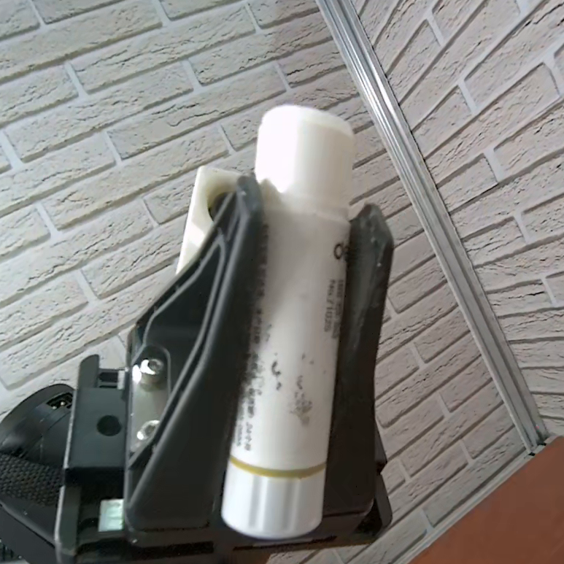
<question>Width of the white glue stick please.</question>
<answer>about 2.0 cm</answer>
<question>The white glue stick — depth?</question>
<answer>about 11.4 cm</answer>
